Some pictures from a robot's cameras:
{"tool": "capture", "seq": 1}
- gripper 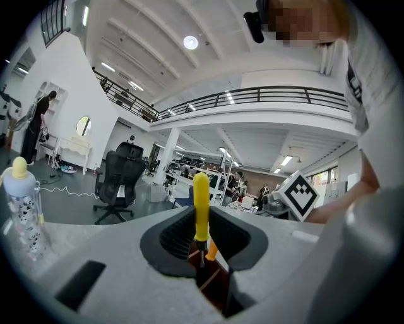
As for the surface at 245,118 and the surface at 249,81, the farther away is the surface at 249,81.
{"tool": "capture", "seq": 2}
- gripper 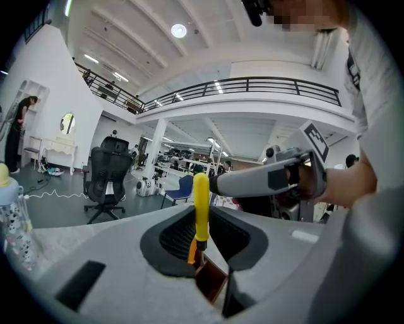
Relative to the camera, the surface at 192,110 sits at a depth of 2.49 m.
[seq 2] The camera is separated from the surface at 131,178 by 3.28 m.
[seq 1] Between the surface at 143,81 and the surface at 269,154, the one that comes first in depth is the surface at 269,154.
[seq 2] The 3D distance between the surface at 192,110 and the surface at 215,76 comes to 3.74 m.
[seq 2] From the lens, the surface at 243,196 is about 0.08 m away.
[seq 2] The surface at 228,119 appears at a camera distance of 2.92 m.
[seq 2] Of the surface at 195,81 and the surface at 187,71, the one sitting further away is the surface at 195,81.
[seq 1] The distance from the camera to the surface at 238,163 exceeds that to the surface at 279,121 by 4.38 m.
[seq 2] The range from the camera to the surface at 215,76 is 4.20 m.
